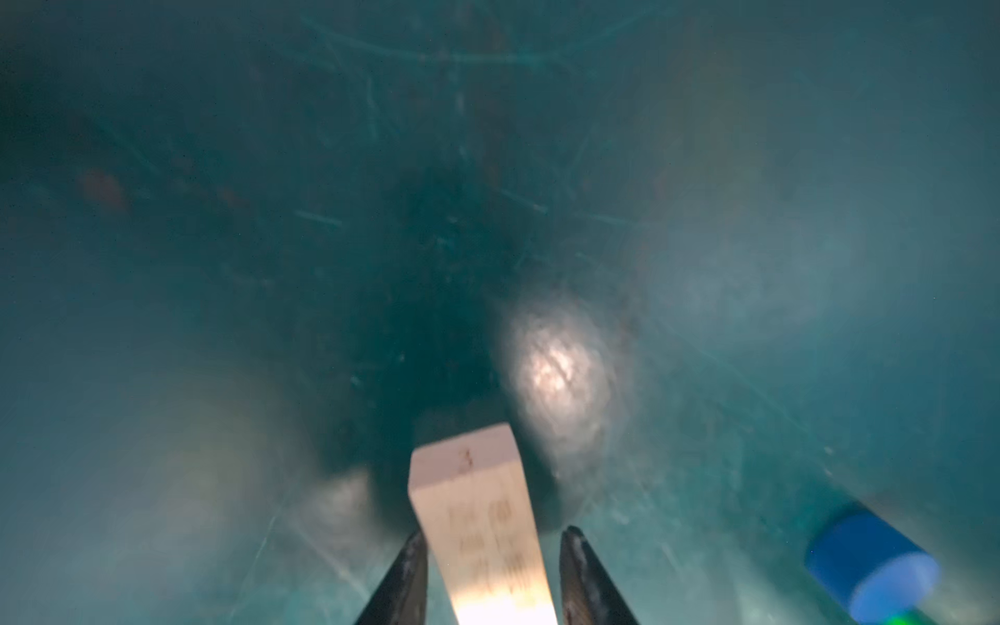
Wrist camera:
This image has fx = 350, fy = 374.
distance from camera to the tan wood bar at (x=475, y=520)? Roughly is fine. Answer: Roughly 8cm.
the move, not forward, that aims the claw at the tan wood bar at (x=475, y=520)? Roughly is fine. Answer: Left 0cm, up 2cm.
